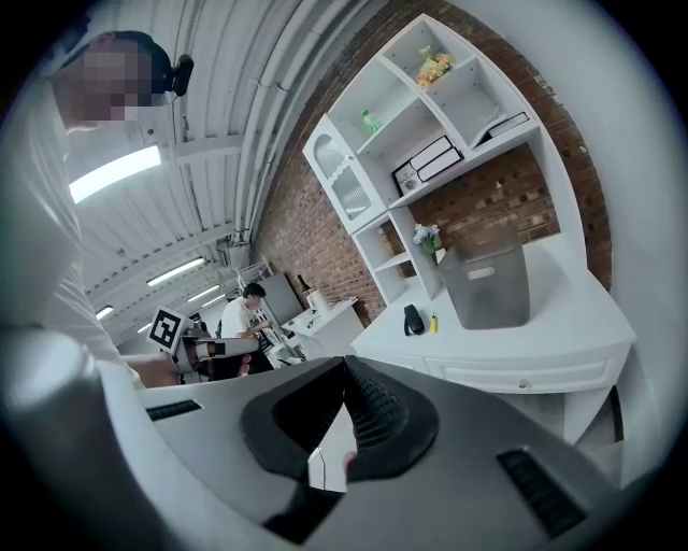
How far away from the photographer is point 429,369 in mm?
479

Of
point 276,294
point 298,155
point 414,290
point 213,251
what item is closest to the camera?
point 414,290

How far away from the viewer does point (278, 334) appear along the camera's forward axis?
2.499m

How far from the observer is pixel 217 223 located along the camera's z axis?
2.598 meters

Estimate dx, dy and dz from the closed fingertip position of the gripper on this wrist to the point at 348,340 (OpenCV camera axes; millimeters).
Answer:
(52, 548, 1409)

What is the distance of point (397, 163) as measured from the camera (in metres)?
0.797

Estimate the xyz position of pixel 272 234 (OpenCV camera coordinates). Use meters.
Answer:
(-1.200, -0.745, 2.547)

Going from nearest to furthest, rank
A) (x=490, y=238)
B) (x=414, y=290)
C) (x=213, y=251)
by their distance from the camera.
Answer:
1. (x=490, y=238)
2. (x=414, y=290)
3. (x=213, y=251)

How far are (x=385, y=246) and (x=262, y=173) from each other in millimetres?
1770

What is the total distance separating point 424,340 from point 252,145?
2004mm

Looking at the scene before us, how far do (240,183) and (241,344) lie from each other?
2.093 m

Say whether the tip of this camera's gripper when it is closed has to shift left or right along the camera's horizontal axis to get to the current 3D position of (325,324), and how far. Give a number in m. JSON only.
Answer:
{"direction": "left", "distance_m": 0.162}

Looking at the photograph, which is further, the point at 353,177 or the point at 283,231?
the point at 283,231

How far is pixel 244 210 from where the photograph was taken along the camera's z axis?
7.584 feet

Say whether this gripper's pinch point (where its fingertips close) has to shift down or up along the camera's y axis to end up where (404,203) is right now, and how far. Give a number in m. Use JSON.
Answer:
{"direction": "up", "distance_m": 0.440}

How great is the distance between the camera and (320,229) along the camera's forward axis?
1641 millimetres

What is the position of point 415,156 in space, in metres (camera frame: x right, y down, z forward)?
(0.275, -0.470, 0.512)

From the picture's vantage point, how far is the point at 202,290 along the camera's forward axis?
12.324 ft

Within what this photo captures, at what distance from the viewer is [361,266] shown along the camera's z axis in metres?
1.469

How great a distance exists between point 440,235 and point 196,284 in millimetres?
5503

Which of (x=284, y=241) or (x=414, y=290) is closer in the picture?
(x=414, y=290)

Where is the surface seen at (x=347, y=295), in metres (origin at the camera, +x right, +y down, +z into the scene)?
(0.040, 0.189, 1.803)

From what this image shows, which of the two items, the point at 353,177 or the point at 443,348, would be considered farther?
the point at 353,177

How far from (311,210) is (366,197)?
39.67 inches

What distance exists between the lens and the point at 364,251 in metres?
0.962

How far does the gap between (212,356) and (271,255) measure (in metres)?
3.089

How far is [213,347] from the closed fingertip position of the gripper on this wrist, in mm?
244
